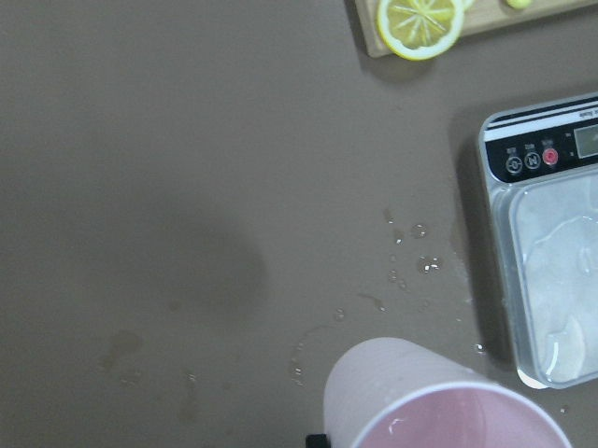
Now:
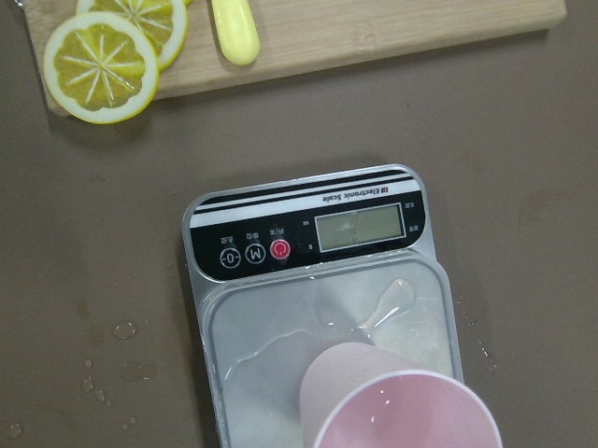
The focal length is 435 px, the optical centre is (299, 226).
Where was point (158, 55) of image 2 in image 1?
[463, 2]
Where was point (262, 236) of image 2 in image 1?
[536, 146]
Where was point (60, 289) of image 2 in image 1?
[373, 198]
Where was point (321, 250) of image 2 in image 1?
[580, 156]
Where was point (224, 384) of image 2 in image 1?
[525, 261]
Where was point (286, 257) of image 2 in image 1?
[555, 162]
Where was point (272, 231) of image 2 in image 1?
[544, 142]
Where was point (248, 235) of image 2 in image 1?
[526, 146]
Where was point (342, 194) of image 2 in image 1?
[593, 111]
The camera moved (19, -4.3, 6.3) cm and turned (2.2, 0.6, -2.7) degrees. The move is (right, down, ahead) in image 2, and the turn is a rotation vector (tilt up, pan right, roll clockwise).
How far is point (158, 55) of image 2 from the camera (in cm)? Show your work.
Match in image 1: (463, 2)
Lens distortion: small
With the camera's turn undone = (463, 2) rotated by (-2.2, -0.6, 2.7) degrees = (465, 31)
Shift in x = 465 − 158 = 307 px
Pixels from centre = 465 − 299 = 166 px
Depth = (focal length × move right − pixels from centre × move ahead) ÷ shift = (435 × 19 − 166 × 6.3) ÷ 307 = (8265 − 1045.8) ÷ 307 = 7219.2 ÷ 307 = 23.5 cm
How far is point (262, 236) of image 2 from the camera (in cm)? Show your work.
Match in image 1: (536, 146)
Lens distortion: small
With the camera's turn undone = (536, 146) rotated by (-2.2, -0.6, 2.7) degrees = (532, 175)
Shift in x = 532 − 262 = 270 px
Pixels from centre = 532 − 299 = 233 px
Depth = (focal length × move right − pixels from centre × move ahead) ÷ shift = (435 × 19 − 233 × 6.3) ÷ 270 = (8265 − 1467.9) ÷ 270 = 6797.1 ÷ 270 = 25.2 cm
